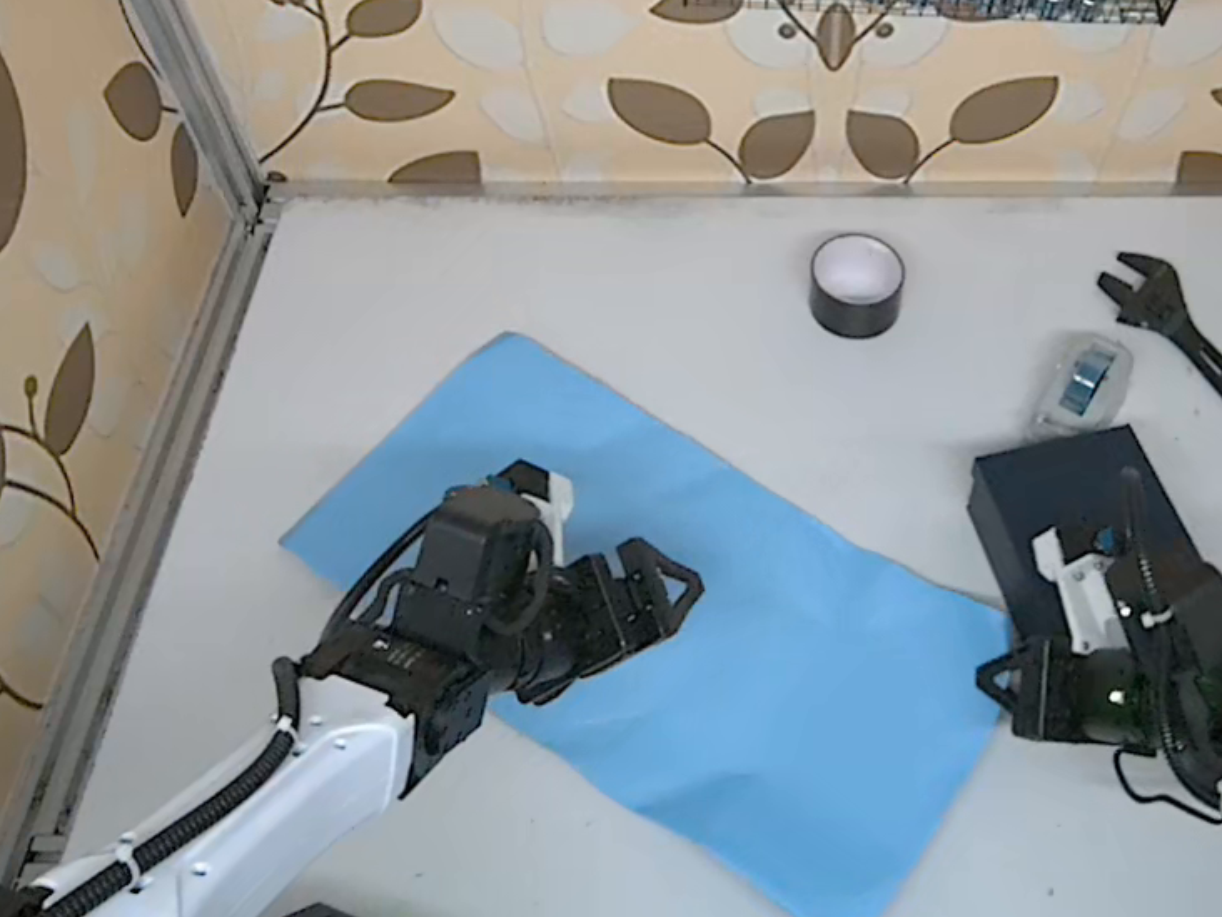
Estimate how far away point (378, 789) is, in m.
0.59
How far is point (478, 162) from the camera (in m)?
1.25
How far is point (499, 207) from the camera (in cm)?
122.2
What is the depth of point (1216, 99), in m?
1.18
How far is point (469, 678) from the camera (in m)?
0.65
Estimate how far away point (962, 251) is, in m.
1.17
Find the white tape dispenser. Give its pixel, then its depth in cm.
(1085, 386), 102.1 cm
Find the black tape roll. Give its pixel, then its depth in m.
(855, 278), 1.145 m
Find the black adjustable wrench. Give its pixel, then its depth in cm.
(1157, 301), 112.7 cm
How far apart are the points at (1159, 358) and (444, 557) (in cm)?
68.2
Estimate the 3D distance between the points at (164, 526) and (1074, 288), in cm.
82.3
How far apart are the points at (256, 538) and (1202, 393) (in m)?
0.81
